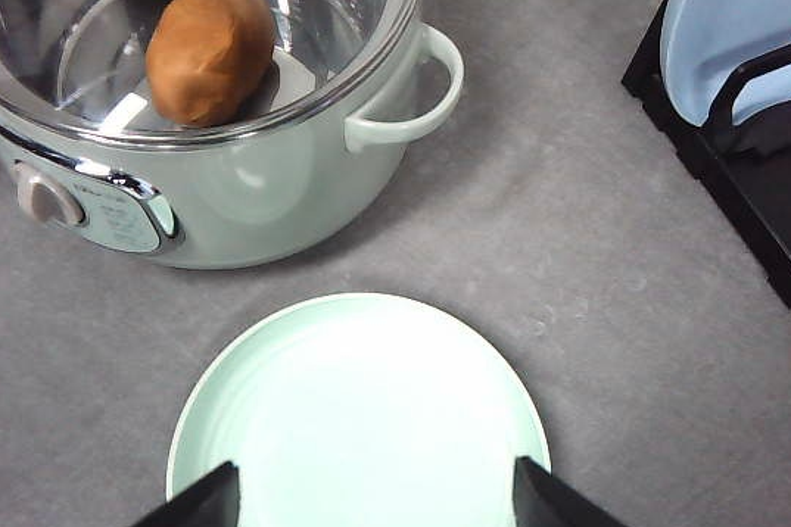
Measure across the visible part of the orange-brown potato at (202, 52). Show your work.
Actual size: about 7.3 cm
Opposite edges: (146, 52), (273, 52)
Apparent size = 273 - 146 = 127 px
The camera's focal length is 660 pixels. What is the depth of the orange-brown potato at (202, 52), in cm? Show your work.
Distance from the camera = focal length * actual size / apparent size = 660 * 7.3 / 127 = 37.9 cm
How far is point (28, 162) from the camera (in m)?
0.32
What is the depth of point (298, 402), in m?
0.38
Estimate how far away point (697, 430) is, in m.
0.39
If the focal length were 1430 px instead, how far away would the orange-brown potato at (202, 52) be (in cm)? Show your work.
Distance from the camera = focal length * actual size / apparent size = 1430 * 7.3 / 127 = 82.2 cm
